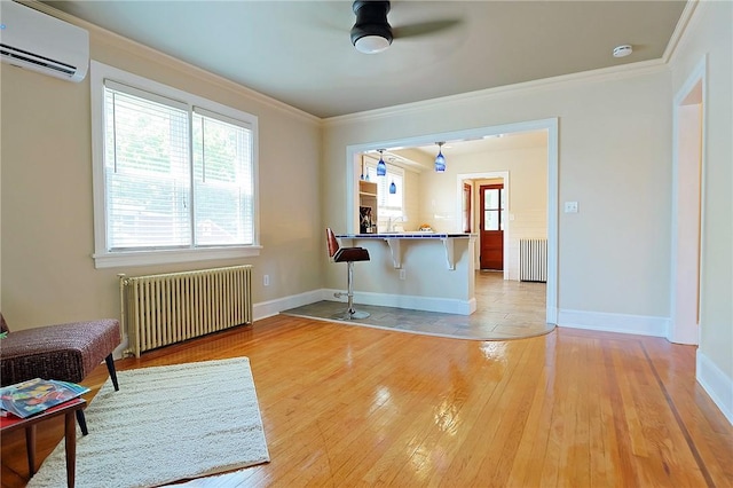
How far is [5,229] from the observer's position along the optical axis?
2434mm

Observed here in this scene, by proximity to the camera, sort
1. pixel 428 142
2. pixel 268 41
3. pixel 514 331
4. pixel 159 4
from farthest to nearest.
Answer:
pixel 428 142 → pixel 514 331 → pixel 268 41 → pixel 159 4

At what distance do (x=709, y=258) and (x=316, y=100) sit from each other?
394 cm

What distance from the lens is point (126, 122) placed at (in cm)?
309

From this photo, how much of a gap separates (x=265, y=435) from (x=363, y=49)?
8.48 feet

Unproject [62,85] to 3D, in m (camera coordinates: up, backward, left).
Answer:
(1.15, -2.71, 2.20)

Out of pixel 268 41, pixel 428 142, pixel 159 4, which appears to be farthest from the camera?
pixel 428 142

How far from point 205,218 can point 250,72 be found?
1503 mm

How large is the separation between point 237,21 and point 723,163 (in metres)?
3.28

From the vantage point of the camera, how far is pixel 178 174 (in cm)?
347

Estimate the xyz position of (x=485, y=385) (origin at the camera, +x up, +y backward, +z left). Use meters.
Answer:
(-0.91, -2.42, -0.76)

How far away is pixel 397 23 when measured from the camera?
2.78 meters

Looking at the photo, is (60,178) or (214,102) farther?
(214,102)

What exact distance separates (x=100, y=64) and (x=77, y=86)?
0.87 ft

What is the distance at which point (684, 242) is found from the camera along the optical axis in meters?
3.29

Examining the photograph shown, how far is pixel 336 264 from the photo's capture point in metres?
5.41

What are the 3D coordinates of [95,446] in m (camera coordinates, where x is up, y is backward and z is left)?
(-0.93, -1.74, 1.25)

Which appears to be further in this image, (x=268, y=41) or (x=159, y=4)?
(x=268, y=41)

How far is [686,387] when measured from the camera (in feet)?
7.73

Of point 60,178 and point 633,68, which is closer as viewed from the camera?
point 60,178

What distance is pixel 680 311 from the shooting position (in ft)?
10.9

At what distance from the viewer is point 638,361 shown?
2.85 meters

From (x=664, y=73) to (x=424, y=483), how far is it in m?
4.09
